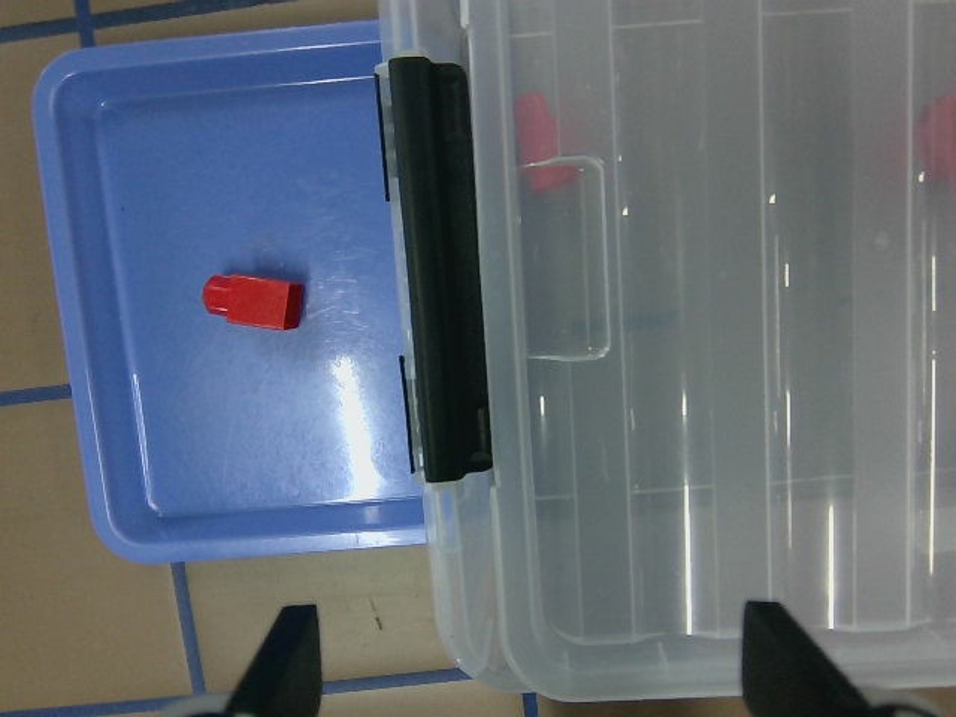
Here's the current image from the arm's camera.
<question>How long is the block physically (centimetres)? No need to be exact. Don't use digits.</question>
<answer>six centimetres</answer>
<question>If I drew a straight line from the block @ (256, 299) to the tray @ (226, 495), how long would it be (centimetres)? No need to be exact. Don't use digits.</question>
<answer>fourteen centimetres</answer>
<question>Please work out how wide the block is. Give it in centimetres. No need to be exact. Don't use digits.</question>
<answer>three centimetres</answer>
